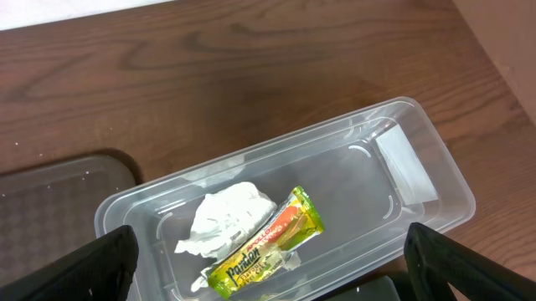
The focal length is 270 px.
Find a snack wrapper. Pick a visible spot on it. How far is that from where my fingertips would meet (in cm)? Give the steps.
Where the fingertips would meet: pixel (265, 249), depth ≈ 9.5 cm
Snack wrapper: pixel (295, 224), depth ≈ 28.1 cm
Ahead = object depth - fingertip depth = 28.1 - 9.5 = 18.6 cm
Right of the fingertips ≈ 3.1 cm
Down from the fingertips ≈ 4.3 cm
Distance = √(ahead² + right² + down²) = √(18.6² + 3.1² + 4.3²) = 19.3 cm
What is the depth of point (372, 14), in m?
0.434
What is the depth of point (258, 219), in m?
0.288
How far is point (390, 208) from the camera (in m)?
0.341
